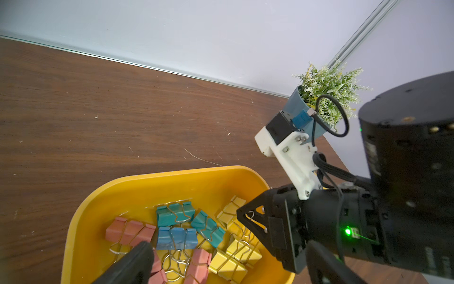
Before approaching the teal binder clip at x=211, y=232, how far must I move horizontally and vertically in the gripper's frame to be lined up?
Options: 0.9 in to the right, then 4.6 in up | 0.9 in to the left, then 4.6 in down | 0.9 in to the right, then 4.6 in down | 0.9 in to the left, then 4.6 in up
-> 0.9 in to the left, then 4.6 in down
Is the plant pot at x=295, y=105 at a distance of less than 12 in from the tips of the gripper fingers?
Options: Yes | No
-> No
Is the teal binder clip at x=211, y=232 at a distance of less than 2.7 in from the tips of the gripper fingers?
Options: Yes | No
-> No
